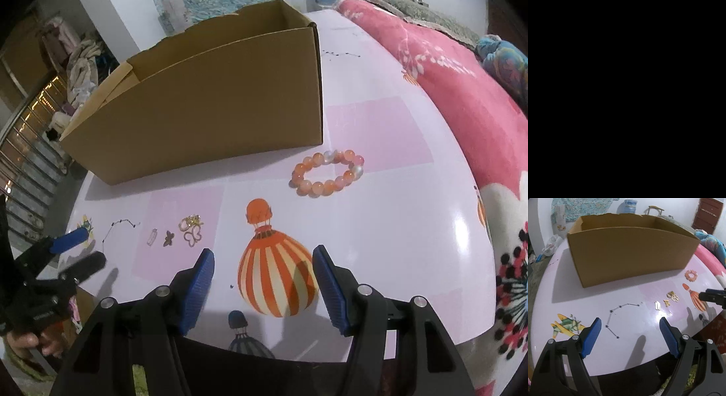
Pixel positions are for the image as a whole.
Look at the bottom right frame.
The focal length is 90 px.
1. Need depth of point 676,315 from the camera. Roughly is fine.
16 cm from the camera.
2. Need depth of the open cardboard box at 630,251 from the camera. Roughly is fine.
14 cm from the camera.
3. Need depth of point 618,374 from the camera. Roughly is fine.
10 cm from the camera.
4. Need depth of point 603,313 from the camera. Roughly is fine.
15 cm from the camera.
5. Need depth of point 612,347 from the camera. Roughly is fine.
12 cm from the camera.
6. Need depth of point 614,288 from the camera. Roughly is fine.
18 cm from the camera.
